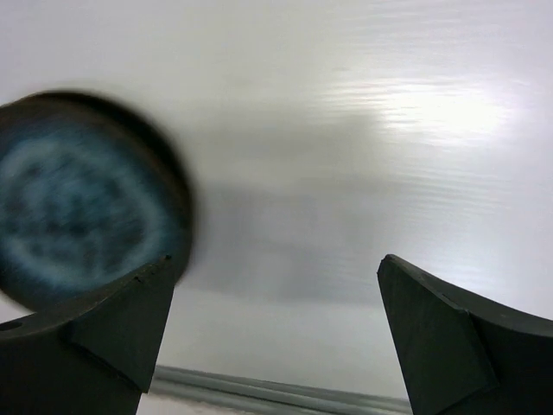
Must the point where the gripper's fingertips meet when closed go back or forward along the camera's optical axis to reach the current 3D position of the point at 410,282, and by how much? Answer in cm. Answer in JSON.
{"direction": "back", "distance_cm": 3.5}

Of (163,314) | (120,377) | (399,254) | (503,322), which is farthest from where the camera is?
(399,254)

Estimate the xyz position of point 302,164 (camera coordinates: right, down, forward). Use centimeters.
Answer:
(1.4, -3.2, 23.0)

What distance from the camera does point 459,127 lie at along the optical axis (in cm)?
20.6

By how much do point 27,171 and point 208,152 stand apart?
137mm

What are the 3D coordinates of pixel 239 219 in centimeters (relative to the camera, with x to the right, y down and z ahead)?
(-3.1, 0.5, 24.8)

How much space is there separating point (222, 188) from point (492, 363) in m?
0.20

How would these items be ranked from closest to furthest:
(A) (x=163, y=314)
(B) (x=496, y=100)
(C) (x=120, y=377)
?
(C) (x=120, y=377), (A) (x=163, y=314), (B) (x=496, y=100)

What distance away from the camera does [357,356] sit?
256mm

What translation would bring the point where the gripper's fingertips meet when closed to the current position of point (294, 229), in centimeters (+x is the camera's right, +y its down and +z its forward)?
(1.1, -0.9, 9.3)

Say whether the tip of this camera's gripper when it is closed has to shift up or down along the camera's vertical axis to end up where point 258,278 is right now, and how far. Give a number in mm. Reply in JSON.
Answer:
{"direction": "down", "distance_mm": 29}

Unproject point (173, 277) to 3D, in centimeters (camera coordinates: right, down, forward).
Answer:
(-4.7, 2.8, 14.6)

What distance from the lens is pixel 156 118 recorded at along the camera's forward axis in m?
0.24

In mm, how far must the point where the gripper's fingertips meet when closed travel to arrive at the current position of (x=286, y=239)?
96

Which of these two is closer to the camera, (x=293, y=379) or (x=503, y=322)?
(x=503, y=322)

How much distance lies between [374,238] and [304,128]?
88 millimetres

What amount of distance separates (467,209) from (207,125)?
181 mm

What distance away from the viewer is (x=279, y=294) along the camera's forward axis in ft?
0.84

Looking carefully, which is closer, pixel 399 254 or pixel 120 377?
pixel 120 377

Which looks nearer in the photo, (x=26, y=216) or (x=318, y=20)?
(x=318, y=20)

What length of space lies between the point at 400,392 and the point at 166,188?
22.9 centimetres

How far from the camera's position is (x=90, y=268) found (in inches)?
10.15

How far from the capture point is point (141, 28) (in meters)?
0.23

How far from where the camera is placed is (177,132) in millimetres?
241

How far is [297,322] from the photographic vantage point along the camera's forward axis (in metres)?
0.26

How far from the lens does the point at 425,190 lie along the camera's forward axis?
219mm

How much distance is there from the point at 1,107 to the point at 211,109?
147mm
